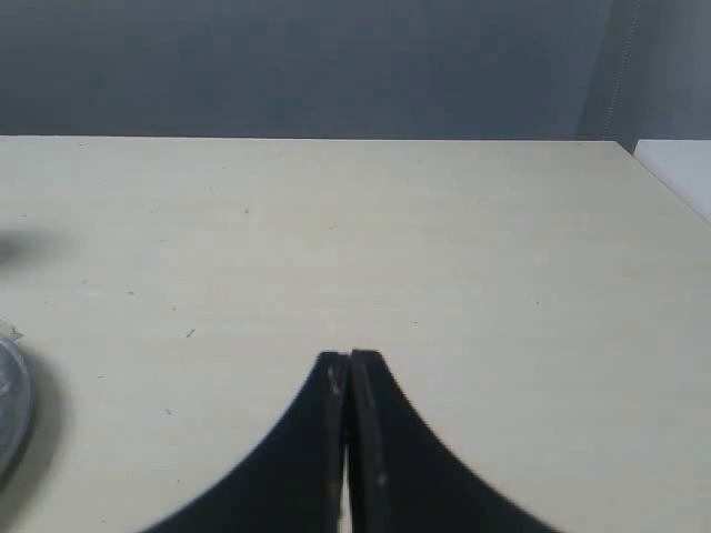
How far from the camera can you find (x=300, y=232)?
19.60 inches

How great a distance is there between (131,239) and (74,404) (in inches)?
7.15

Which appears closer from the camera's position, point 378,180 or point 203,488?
point 203,488

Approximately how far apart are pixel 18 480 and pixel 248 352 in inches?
5.60

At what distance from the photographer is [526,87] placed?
0.846 metres

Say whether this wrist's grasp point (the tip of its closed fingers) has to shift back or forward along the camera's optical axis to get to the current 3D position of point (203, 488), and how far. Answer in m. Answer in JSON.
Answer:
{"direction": "forward", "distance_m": 0.169}

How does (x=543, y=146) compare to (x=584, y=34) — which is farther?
(x=584, y=34)

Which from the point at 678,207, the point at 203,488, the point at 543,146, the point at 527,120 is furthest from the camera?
the point at 527,120

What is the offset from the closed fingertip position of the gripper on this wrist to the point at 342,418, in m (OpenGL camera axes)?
(-0.001, 0.003, 0.030)

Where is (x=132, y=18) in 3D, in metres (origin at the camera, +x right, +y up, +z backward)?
(-0.303, 0.310, -0.758)

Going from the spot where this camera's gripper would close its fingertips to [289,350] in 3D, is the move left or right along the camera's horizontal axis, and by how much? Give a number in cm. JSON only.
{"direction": "left", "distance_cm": 4.3}

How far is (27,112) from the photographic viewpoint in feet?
2.703

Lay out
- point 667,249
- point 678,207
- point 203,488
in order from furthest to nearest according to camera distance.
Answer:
point 678,207, point 667,249, point 203,488

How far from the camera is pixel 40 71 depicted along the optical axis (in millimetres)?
792

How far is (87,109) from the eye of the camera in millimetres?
822

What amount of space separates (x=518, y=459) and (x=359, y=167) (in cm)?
37.8

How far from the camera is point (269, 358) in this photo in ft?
1.204

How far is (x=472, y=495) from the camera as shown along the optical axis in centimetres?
6.7

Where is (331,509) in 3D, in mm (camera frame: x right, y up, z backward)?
(-3, -31, -64)

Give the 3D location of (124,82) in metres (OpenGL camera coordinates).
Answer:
(-0.332, 0.235, -0.803)

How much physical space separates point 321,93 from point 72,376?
584mm

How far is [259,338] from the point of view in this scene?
1.255ft

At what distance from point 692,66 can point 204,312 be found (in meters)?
0.735

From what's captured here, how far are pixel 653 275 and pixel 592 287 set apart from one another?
0.059m

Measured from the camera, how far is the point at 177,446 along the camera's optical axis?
0.309m

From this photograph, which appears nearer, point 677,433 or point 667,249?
point 677,433

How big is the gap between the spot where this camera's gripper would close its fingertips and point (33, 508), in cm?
24.6
